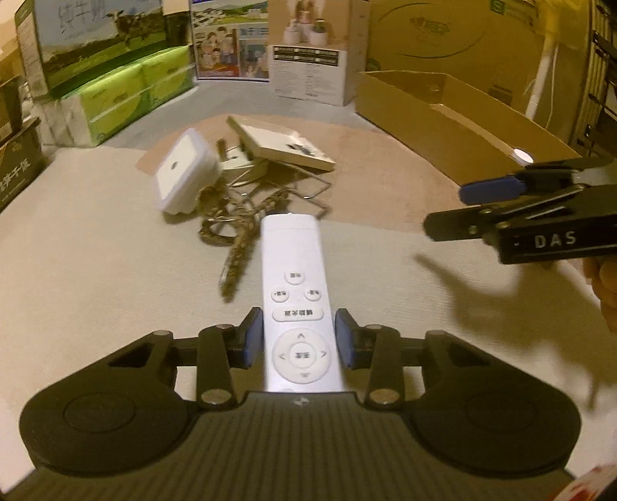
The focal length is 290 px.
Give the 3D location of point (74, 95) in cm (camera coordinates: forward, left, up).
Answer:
(26.8, 31.8, 20.9)

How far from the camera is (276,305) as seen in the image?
148 mm

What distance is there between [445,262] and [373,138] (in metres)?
0.196

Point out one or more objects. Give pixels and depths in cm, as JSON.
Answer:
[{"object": "tortoiseshell hair clip", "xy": [235, 247], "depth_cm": 18.9}, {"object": "pale blanket", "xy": [96, 251], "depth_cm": 20.2}, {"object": "white square adapter", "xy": [181, 177], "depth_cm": 20.5}, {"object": "white remote", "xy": [296, 305], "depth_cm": 14.7}]

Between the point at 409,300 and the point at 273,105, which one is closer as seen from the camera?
the point at 409,300

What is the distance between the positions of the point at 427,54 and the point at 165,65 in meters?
0.465

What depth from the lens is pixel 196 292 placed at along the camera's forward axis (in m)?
0.181

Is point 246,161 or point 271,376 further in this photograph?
point 246,161

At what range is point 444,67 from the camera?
398mm

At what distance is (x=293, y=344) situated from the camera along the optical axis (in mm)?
132

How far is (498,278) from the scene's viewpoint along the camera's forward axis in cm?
19.1

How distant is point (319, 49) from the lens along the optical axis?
1.153 feet

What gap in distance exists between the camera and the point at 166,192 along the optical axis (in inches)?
8.34

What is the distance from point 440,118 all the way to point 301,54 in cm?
24.0

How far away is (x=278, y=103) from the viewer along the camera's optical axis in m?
0.412

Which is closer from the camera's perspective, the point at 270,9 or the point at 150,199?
the point at 150,199

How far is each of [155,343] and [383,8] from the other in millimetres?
558

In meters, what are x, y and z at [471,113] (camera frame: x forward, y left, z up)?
(0.398, -0.297, 0.227)
